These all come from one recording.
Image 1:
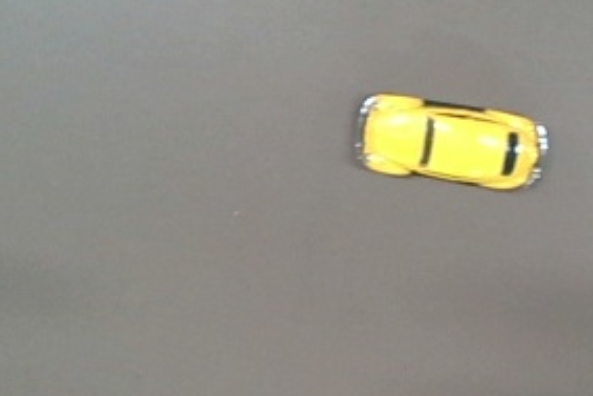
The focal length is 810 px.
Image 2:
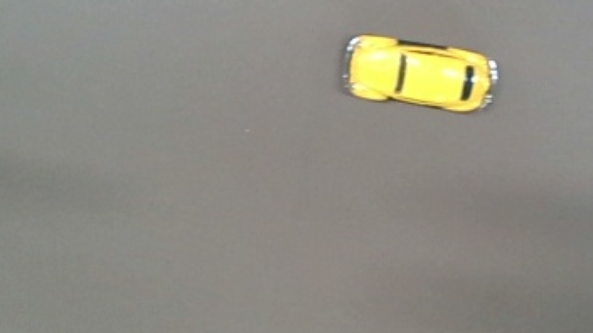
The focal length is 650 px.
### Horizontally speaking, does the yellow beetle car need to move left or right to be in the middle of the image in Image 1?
left

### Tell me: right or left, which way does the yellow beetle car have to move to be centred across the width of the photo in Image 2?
left

